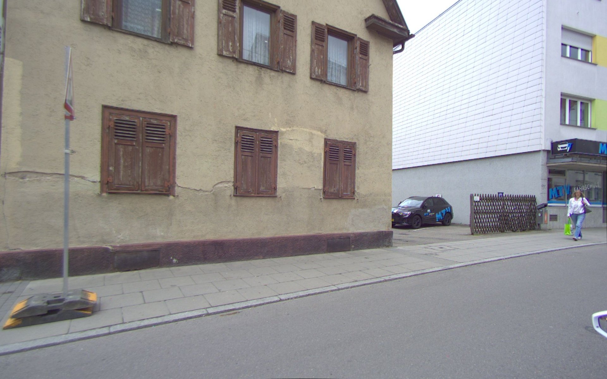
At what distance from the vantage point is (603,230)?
1308cm

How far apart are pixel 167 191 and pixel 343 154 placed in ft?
13.8

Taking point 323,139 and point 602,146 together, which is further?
point 602,146

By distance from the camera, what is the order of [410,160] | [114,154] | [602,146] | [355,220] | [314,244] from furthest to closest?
[410,160] > [602,146] > [355,220] > [314,244] > [114,154]

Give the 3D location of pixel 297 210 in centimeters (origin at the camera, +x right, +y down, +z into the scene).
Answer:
(-20, 41, 727)

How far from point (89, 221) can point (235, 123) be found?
3100mm

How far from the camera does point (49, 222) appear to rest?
4959mm

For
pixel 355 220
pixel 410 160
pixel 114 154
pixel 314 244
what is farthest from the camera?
pixel 410 160

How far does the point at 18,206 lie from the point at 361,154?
22.8ft

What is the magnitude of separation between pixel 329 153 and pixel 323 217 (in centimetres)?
153

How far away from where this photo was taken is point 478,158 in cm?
1708

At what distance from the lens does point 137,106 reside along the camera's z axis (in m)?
5.53

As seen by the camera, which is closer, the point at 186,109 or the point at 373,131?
the point at 186,109

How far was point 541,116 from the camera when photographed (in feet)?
45.6

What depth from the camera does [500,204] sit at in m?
13.0

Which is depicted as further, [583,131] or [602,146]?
[583,131]

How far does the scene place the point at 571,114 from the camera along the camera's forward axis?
15.6 meters

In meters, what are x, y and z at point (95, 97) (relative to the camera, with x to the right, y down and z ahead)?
(-3.57, -1.54, 5.29)

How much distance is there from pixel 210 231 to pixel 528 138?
49.1 feet

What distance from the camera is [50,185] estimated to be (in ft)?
16.3

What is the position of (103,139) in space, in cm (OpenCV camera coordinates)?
(-347, -86, 534)

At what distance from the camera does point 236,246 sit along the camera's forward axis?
6.53 metres

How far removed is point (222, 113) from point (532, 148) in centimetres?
1410
